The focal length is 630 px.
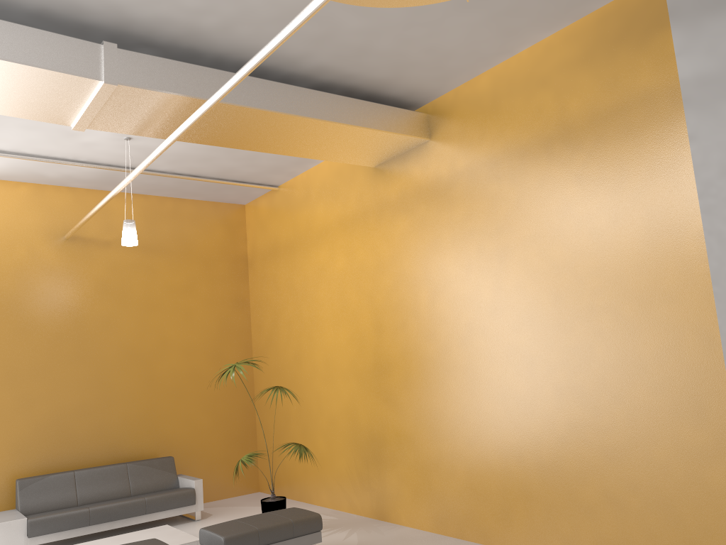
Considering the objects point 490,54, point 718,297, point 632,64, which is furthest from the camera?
point 490,54

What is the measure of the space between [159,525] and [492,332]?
494 cm

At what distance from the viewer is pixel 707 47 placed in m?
4.56

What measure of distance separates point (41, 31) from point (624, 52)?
4.39m

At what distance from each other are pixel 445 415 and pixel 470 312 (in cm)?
111

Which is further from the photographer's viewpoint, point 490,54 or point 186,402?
point 186,402

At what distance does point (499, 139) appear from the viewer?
19.6 feet

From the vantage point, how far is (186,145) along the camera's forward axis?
24.4 ft

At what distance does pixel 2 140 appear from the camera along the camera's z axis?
688 centimetres

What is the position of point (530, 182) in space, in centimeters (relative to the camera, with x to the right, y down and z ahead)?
(151, -81, 566)

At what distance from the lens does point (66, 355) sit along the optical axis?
326 inches

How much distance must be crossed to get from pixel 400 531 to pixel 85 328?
4.92m

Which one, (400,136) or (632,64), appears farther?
(400,136)

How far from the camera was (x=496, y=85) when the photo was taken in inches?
237

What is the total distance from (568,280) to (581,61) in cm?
184

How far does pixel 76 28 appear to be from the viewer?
4.86m

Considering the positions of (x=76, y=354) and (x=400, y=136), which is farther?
(x=76, y=354)

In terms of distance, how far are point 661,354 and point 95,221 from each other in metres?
7.35

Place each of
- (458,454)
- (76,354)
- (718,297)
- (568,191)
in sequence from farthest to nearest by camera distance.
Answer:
(76,354), (458,454), (568,191), (718,297)

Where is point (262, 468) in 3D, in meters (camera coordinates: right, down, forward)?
(-1.52, 2.96, 9.50)

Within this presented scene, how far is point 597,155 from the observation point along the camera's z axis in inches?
202

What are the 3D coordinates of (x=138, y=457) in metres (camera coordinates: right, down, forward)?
(-3.07, 2.52, 8.60)

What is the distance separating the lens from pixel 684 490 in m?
4.49
